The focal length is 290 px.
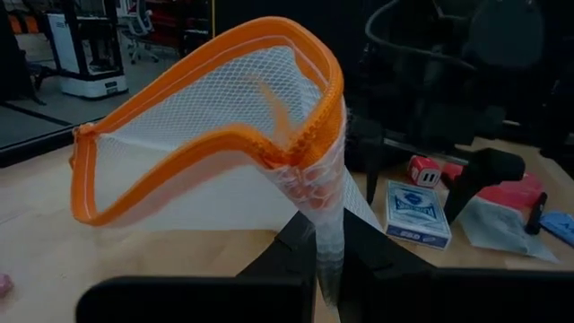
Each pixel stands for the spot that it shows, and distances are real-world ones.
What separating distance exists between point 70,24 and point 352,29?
289.4 centimetres

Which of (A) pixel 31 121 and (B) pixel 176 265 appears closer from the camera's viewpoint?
(B) pixel 176 265

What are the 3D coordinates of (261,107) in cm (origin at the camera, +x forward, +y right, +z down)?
(16.7, -1.6, -3.3)

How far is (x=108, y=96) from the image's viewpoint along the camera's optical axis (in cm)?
317.7

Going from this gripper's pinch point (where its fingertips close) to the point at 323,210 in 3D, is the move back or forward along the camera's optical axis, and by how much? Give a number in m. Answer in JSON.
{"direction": "back", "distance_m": 0.032}

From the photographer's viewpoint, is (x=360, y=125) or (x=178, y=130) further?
(x=360, y=125)

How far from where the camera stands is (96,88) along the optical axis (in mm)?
3050

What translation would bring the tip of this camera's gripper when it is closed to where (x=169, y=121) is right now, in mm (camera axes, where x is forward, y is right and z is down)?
(76, -87, -46)

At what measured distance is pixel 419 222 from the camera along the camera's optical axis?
312 millimetres

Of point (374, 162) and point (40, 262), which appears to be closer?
point (40, 262)

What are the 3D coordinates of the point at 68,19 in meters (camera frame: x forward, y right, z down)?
(2.731, -2.096, -1.376)

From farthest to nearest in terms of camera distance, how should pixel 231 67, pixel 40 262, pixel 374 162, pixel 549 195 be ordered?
1. pixel 549 195
2. pixel 374 162
3. pixel 40 262
4. pixel 231 67

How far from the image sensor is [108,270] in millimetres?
239

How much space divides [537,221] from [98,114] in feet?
10.63

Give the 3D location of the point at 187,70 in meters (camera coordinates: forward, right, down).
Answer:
(0.176, -0.062, -0.057)

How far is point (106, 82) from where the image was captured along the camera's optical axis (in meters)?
3.14

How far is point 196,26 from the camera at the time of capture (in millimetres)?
2884

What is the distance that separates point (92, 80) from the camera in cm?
300.8

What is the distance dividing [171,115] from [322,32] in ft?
4.25

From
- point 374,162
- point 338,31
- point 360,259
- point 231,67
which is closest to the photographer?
point 360,259

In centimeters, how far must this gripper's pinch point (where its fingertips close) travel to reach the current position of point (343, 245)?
3.6

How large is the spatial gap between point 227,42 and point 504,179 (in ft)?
1.01

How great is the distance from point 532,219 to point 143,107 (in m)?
0.44

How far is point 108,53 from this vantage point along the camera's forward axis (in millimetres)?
3148

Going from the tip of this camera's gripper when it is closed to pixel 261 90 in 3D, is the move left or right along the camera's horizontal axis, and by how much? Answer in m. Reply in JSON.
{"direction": "left", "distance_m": 0.026}

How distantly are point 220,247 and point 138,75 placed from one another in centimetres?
405.9

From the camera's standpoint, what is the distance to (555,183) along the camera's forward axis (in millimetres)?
476
